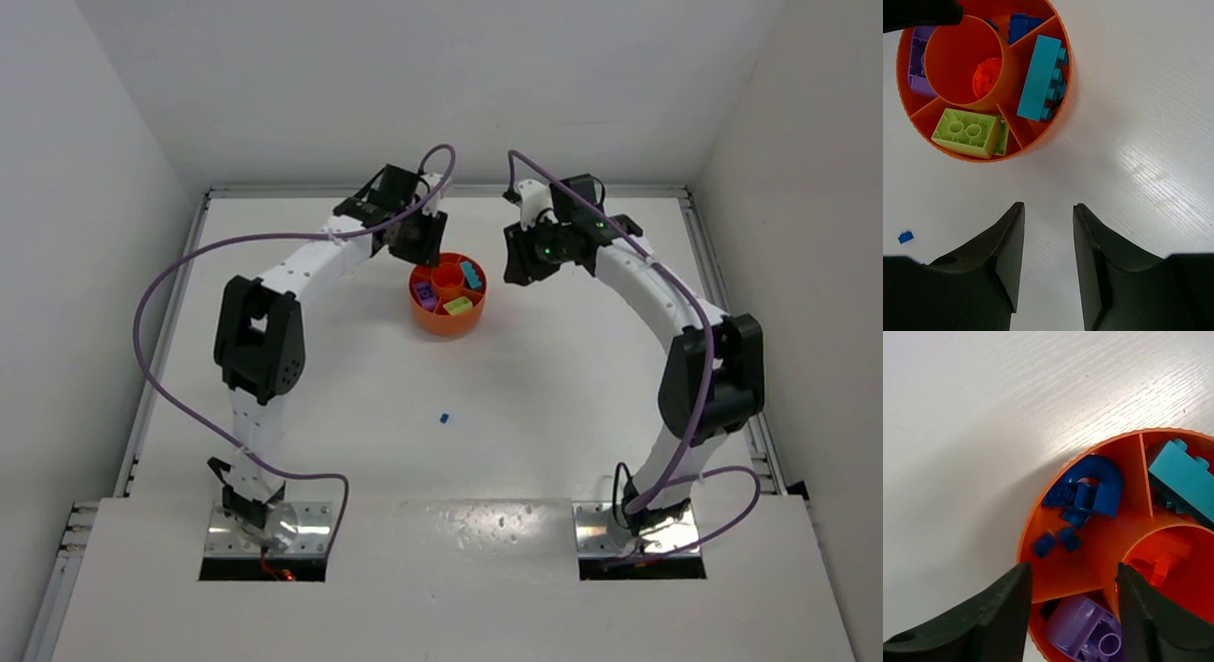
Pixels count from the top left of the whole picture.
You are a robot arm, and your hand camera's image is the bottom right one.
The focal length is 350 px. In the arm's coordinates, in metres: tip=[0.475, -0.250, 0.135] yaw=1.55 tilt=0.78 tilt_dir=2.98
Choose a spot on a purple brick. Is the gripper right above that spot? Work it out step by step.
Purple brick: at (1090, 634)
Going straight down, the gripper lands at: (1062, 544)
Error right in the picture ≈ 0.013 m
Error up in the picture ≈ -0.043 m
Picture right, in the arm's axes = (cos(yaw), sin(yaw)) = (cos(1.55), sin(1.55)) = (0.021, 1.000)
Picture up, in the arm's axes = (-sin(yaw), cos(yaw)) = (-1.000, 0.021)
Move = error right × picture right + error up × picture up = 0.013 × (0.021, 1.000) + (-0.043) × (-1.000, 0.021) = (0.043, 0.012) m
New position = tip + move = (0.475, -0.250) + (0.043, 0.012) = (0.518, -0.238) m
Length of the move = √(0.043² + 0.012²) = 0.045 m
Lined up (within 0.02 m)? 0.045 ≥ 0.02, so no
